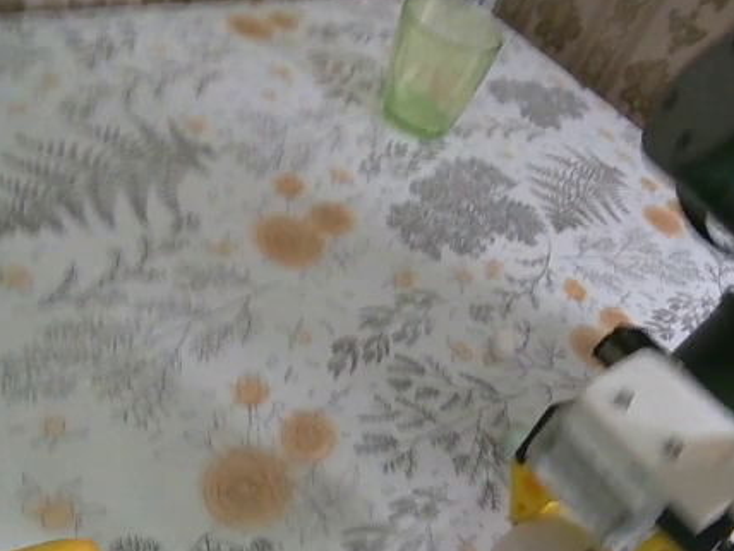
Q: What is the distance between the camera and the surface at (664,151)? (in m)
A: Approximately 0.208 meters.
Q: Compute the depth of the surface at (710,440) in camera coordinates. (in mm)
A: Around 188 millimeters.
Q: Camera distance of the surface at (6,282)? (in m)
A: It's roughly 0.354 meters from the lens.
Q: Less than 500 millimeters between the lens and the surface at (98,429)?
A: yes
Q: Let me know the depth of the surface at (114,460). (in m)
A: Roughly 0.303 meters.
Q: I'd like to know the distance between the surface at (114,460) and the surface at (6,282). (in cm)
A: Roughly 11.7 centimeters in a straight line.
